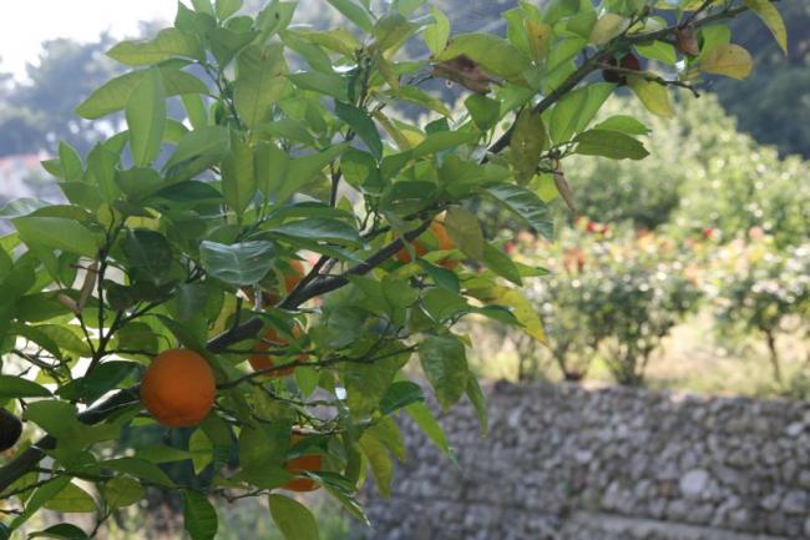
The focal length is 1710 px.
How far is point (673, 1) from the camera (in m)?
1.69
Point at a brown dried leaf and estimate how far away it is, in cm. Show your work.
Pixel: (465, 74)
Edges: (436, 64), (499, 84)
Apparent size = sqrt((499 - 436)^2 + (84 - 64)^2) = 66 px
Real size ≈ 6.3 cm
Distance from the camera = focal length * real size / apparent size = 1710 * 6.3 / 66 = 163.2 cm
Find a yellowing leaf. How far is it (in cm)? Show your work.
Pixel: (728, 61)
Edges: (702, 61), (753, 62)
Apparent size = sqrt((753 - 702)^2 + (62 - 61)^2) = 51 px
Real size ≈ 5.1 cm
Distance from the camera = focal length * real size / apparent size = 1710 * 5.1 / 51 = 171.0 cm
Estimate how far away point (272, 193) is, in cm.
152.7
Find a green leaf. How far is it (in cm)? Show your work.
Pixel: (127, 86)
Edges: (76, 107), (198, 79)
Apparent size = sqrt((198 - 76)^2 + (107 - 79)^2) = 125 px
Real size ≈ 12.2 cm
Distance from the camera = focal length * real size / apparent size = 1710 * 12.2 / 125 = 166.9 cm
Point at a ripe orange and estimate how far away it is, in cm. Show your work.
Pixel: (178, 388)
Edges: (177, 427), (180, 349)
Apparent size = sqrt((180 - 177)^2 + (427 - 349)^2) = 78 px
Real size ≈ 6.9 cm
Distance from the camera = focal length * real size / apparent size = 1710 * 6.9 / 78 = 151.3 cm
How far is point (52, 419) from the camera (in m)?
1.52
